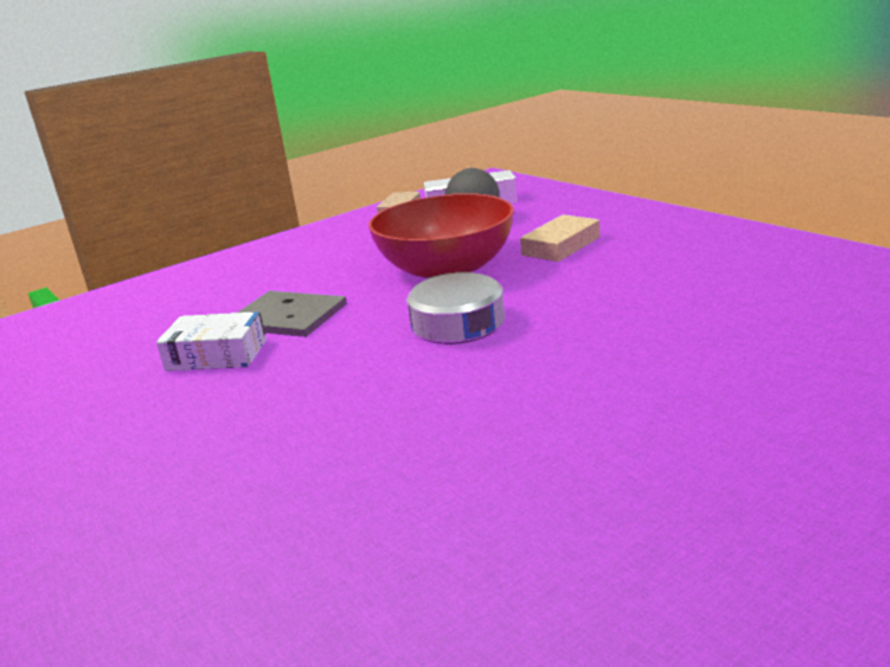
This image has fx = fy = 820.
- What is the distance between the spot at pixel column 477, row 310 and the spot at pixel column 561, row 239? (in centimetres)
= 19.9
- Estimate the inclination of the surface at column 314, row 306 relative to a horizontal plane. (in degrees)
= 0
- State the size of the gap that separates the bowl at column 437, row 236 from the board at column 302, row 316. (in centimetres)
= 5.9
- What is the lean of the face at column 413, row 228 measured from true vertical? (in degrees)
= 30
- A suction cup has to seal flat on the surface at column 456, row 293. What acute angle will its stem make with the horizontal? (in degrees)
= 90
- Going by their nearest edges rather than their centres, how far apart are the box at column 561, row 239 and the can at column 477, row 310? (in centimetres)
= 12.5
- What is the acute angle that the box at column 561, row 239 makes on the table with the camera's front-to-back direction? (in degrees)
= 44
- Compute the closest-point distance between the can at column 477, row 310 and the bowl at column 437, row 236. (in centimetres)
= 3.5
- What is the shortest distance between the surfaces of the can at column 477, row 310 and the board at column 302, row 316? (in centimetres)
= 8.8
